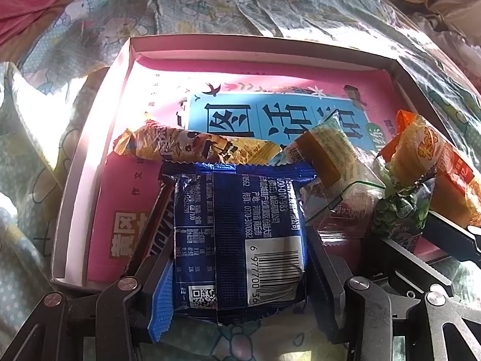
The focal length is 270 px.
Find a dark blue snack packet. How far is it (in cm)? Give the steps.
Position in the image: (240, 241)
Endpoints: (174, 242), (305, 243)
Span in pixels = sqrt((305 - 174)^2 + (243 - 242)^2) = 131 px
True span ≈ 4.9 cm
Depth = focal length * true span / span in pixels = 270 * 4.9 / 131 = 10.1 cm
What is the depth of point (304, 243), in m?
0.098
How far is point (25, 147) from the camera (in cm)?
16.9
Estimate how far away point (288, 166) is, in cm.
11.8
